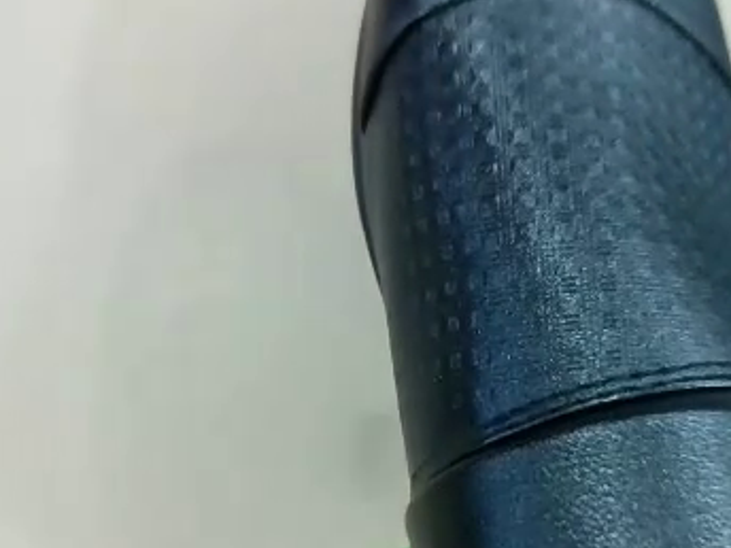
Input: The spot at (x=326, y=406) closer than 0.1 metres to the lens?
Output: Nope.
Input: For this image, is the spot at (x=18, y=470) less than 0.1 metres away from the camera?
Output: Nope.
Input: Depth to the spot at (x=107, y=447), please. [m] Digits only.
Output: 0.258
